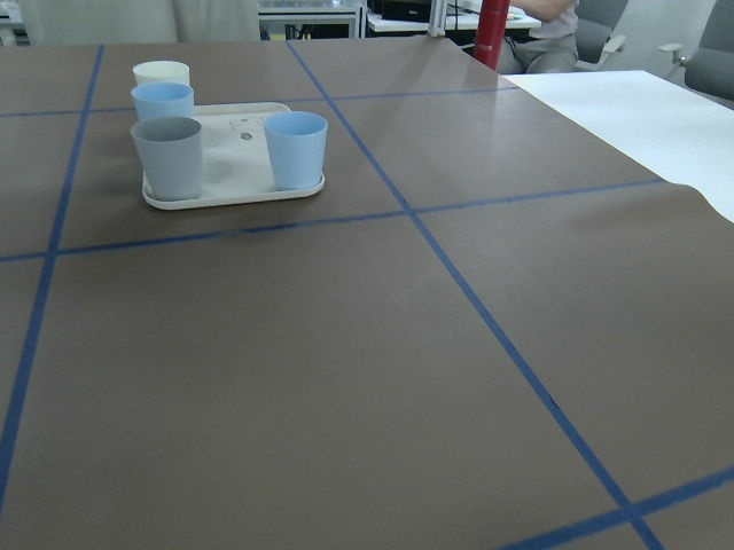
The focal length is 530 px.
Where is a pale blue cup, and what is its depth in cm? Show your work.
Position in the image: (294, 132)
Edges: (295, 111), (295, 189)
Apparent size = 189 − 111 = 78 px
Physical size ≈ 9.8 cm
Depth = focal length × physical size ÷ apparent size = 530 × 9.8 ÷ 78 = 66.6 cm
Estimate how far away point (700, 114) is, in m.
1.316
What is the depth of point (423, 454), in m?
0.382
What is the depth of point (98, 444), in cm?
37.4
